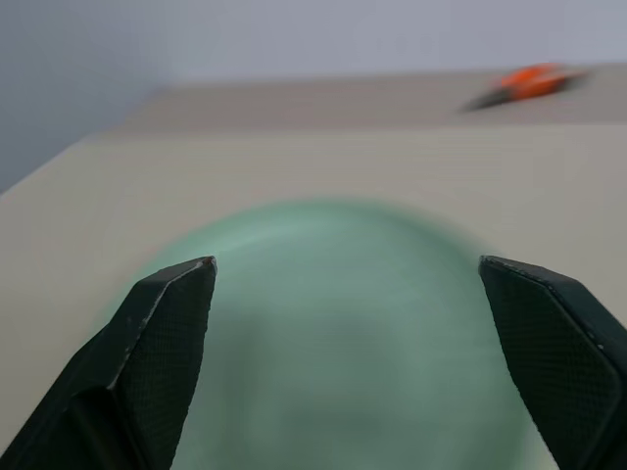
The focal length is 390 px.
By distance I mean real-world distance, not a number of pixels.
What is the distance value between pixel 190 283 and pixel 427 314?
0.425ft

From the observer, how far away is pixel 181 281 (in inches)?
3.16

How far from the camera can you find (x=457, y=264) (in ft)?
0.685

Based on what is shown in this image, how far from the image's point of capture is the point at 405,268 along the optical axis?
0.687 feet

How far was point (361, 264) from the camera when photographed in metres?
0.216

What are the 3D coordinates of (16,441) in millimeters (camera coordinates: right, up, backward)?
(-42, -29, -54)

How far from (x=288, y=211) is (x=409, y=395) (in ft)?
0.446

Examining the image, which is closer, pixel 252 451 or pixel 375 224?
pixel 252 451

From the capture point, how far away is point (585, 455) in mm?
63

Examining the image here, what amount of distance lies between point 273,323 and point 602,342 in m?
0.143

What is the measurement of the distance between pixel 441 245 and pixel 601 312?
0.525ft

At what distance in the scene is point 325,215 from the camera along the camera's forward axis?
24.6 cm

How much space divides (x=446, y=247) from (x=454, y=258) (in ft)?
0.035

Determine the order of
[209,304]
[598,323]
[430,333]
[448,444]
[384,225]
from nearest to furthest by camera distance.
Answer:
[598,323] < [209,304] < [448,444] < [430,333] < [384,225]

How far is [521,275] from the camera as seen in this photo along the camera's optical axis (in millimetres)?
81

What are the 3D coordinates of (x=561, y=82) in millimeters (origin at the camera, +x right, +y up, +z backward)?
(303, 190, -469)

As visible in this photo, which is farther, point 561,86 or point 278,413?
point 561,86

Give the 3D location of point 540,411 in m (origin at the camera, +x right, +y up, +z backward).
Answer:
(0.045, -0.034, -0.076)

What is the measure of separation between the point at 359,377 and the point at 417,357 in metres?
0.027

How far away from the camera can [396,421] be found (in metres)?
0.144

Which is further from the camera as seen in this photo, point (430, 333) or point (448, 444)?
point (430, 333)

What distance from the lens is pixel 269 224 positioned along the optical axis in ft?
0.806

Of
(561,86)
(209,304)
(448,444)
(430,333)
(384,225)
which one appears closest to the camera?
(209,304)
